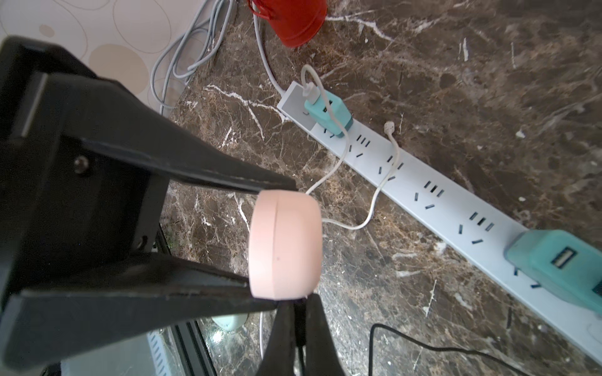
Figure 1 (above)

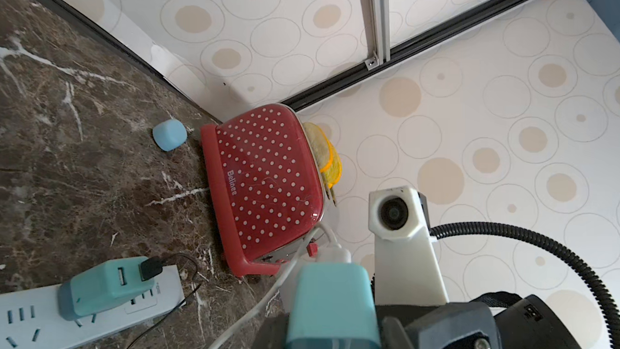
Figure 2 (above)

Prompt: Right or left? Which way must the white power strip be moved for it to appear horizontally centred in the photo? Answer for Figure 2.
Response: right

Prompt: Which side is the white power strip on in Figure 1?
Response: right

